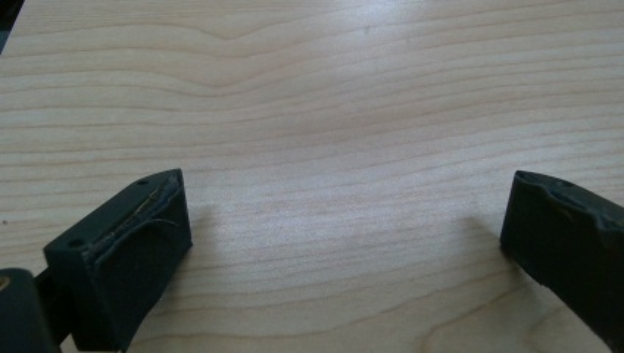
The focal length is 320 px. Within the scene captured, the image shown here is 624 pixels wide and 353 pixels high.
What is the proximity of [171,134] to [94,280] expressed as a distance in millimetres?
100

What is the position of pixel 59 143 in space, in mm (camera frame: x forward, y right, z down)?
(151, -120, -16)

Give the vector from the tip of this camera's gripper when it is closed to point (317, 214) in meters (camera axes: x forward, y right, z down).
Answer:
(0.020, -0.008, 0.008)

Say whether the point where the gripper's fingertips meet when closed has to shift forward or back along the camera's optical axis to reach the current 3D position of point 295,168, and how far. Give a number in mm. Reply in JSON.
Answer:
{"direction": "forward", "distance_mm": 29}

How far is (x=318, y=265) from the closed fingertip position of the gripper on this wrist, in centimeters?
3.0

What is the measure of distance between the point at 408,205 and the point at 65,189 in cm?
15.0

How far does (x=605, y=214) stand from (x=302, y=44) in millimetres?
147

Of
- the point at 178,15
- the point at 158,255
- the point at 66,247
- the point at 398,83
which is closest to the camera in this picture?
the point at 66,247

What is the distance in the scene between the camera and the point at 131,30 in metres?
0.180

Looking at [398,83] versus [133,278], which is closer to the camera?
[133,278]

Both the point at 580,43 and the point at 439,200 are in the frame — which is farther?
the point at 580,43

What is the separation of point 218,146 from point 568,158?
0.519 ft

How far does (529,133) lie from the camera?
0.483 ft

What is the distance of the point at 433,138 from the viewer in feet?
0.481

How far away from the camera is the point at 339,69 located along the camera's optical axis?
0.538ft

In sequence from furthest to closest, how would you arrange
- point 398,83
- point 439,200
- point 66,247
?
point 398,83, point 439,200, point 66,247

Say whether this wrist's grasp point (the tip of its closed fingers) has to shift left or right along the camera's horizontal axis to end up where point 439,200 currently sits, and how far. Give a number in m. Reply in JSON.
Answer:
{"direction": "right", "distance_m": 0.044}

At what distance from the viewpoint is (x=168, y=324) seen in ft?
0.314

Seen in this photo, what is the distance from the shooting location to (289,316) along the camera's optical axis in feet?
0.387

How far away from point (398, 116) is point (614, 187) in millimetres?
96

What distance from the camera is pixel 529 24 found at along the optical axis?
17.5cm

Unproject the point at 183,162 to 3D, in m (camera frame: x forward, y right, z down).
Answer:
(0.144, -0.058, -0.006)

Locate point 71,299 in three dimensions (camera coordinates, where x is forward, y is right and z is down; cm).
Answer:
(6.5, -4.9, 2.5)

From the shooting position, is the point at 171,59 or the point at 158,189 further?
the point at 171,59

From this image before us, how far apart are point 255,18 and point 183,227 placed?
0.137 m

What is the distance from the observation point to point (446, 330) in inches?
4.53

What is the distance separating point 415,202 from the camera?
0.135m
